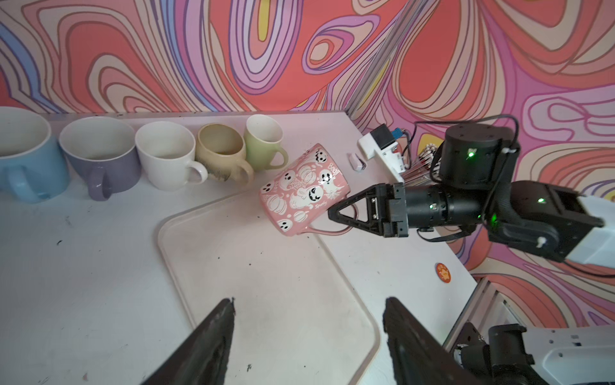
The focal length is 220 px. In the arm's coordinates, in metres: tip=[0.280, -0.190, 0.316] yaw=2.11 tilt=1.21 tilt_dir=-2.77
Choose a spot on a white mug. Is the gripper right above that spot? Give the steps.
White mug: pixel (165, 141)
Going straight down, the gripper lands at: (219, 365)
Gap right in the picture ≈ -0.172 m
Gap up in the picture ≈ 0.283 m
Picture right, in the arm's axes = (cos(yaw), sin(yaw)) = (cos(2.11), sin(2.11)) = (-0.513, 0.858)
Picture up, in the arm's axes = (-sin(yaw), cos(yaw)) = (-0.858, -0.513)
Move = gap right · picture right + gap up · picture up = -0.172 · (-0.513, 0.858) + 0.283 · (-0.858, -0.513) = (-0.155, -0.293) m
Target = tip + move = (0.280, -0.190) + (-0.155, -0.293) = (0.125, -0.483) m
Distance to move = √((-0.155)² + (-0.293)²) = 0.331 m
Lined up (within 0.02 m)? 0.331 ≥ 0.02, so no
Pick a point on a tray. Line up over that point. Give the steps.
Tray: pixel (306, 336)
Going straight down, the gripper lands at: (219, 365)
Gap right in the picture ≈ 0.131 m
Gap up in the picture ≈ 0.040 m
Picture right, in the arm's axes = (cos(yaw), sin(yaw)) = (cos(2.11), sin(2.11)) = (-0.513, 0.858)
Picture up, in the arm's axes = (-sin(yaw), cos(yaw)) = (-0.858, -0.513)
Move = gap right · picture right + gap up · picture up = 0.131 · (-0.513, 0.858) + 0.040 · (-0.858, -0.513) = (-0.102, 0.092) m
Target = tip + move = (0.280, -0.190) + (-0.102, 0.092) = (0.178, -0.098) m
Distance to move = √((-0.102)² + 0.092²) = 0.137 m
Lined up already (within 0.02 m)? 0.137 ≥ 0.02, so no
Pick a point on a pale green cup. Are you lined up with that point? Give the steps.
Pale green cup: pixel (259, 142)
Going straight down, the gripper lands at: (219, 365)
Gap right in the picture ≈ -0.019 m (as if seen from straight overhead; perspective puts the point's pixel right of the landing spot)
Gap up in the picture ≈ 0.332 m
Picture right, in the arm's axes = (cos(yaw), sin(yaw)) = (cos(2.11), sin(2.11)) = (-0.513, 0.858)
Picture up, in the arm's axes = (-sin(yaw), cos(yaw)) = (-0.858, -0.513)
Move = gap right · picture right + gap up · picture up = -0.019 · (-0.513, 0.858) + 0.332 · (-0.858, -0.513) = (-0.275, -0.187) m
Target = tip + move = (0.280, -0.190) + (-0.275, -0.187) = (0.005, -0.377) m
Distance to move = √((-0.275)² + (-0.187)²) = 0.333 m
Lined up (within 0.02 m)? 0.333 ≥ 0.02, so no
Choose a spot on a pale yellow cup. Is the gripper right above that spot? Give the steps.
Pale yellow cup: pixel (221, 145)
Going straight down, the gripper lands at: (219, 365)
Gap right in the picture ≈ -0.091 m
Gap up in the picture ≈ 0.343 m
Picture right, in the arm's axes = (cos(yaw), sin(yaw)) = (cos(2.11), sin(2.11)) = (-0.513, 0.858)
Picture up, in the arm's axes = (-sin(yaw), cos(yaw)) = (-0.858, -0.513)
Move = gap right · picture right + gap up · picture up = -0.091 · (-0.513, 0.858) + 0.343 · (-0.858, -0.513) = (-0.248, -0.254) m
Target = tip + move = (0.280, -0.190) + (-0.248, -0.254) = (0.032, -0.444) m
Distance to move = √((-0.248)² + (-0.254)²) = 0.355 m
Lined up (within 0.02 m)? 0.355 ≥ 0.02, so no
